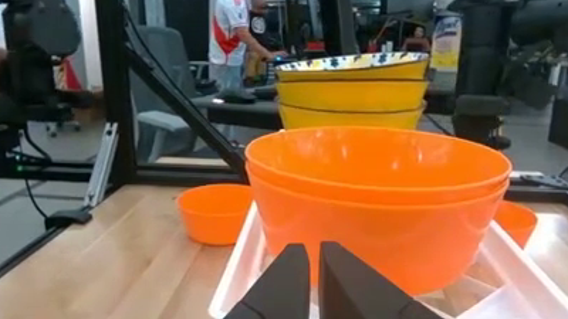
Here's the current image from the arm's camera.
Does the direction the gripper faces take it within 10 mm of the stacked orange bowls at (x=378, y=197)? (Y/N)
N

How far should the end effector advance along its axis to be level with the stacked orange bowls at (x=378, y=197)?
That'd be 2.1 in.

